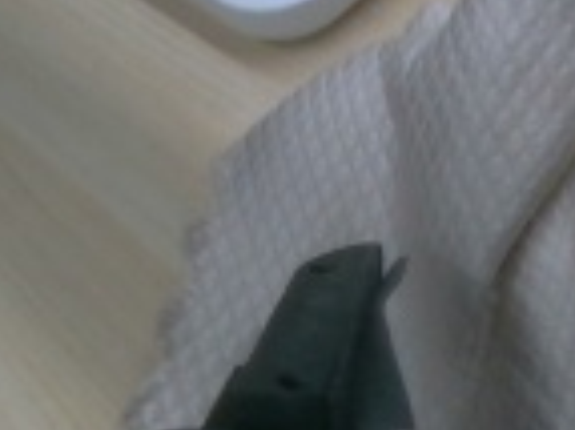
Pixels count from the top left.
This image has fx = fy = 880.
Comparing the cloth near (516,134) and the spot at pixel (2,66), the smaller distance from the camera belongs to the cloth near (516,134).
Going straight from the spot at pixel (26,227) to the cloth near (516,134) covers 10.4 centimetres.
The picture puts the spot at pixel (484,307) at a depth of 11.1 centimetres.
